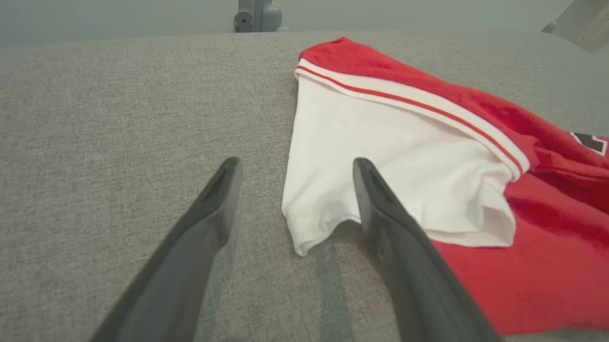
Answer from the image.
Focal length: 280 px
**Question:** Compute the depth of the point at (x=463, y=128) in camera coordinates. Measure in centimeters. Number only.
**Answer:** 16

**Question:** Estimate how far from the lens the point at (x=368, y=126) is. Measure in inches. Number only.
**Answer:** 7

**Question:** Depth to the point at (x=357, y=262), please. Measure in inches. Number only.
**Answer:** 6

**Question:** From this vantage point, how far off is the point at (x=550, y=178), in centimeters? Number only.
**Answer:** 17

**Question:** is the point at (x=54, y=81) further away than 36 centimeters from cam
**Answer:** No

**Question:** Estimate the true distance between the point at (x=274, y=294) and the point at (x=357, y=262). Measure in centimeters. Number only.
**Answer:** 4

